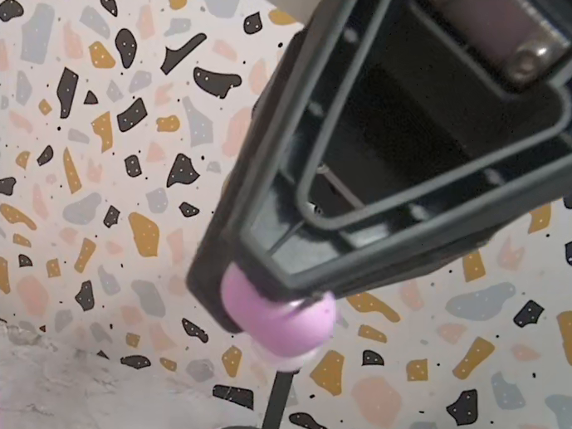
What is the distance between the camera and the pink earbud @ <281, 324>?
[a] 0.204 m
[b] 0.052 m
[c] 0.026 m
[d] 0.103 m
d

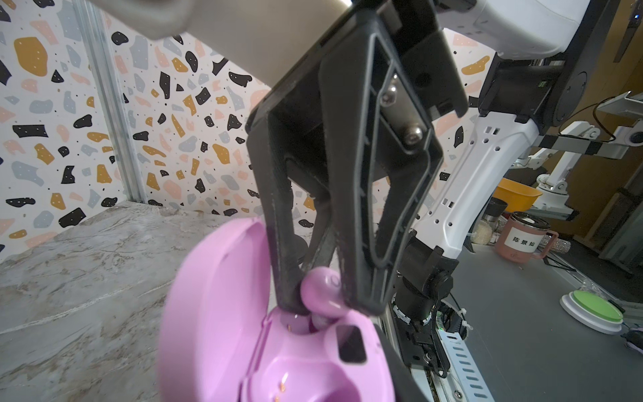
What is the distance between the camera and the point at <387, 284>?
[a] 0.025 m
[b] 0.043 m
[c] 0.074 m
c

